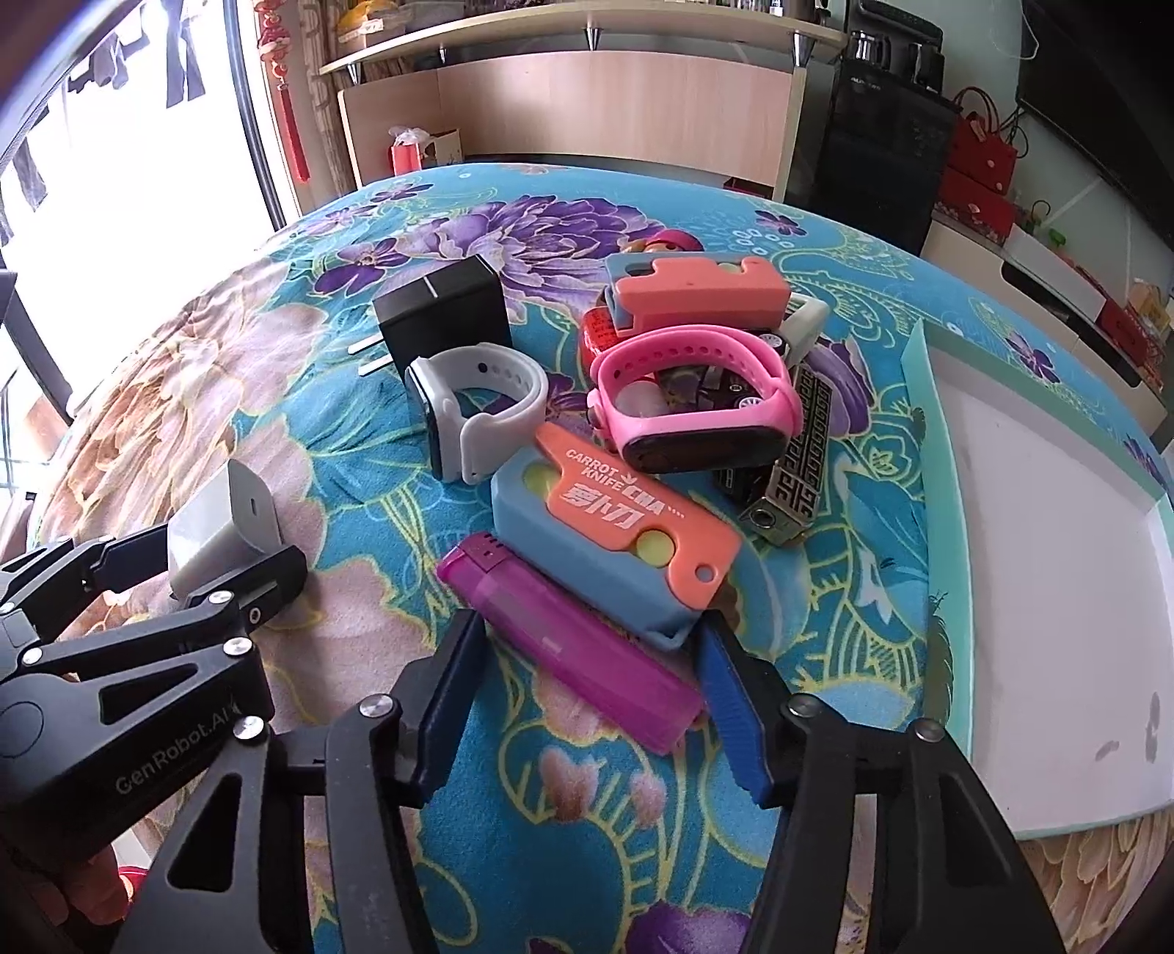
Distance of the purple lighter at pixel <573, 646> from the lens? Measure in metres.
roughly 0.109 m
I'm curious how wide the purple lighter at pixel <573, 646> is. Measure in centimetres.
roughly 2.0 cm
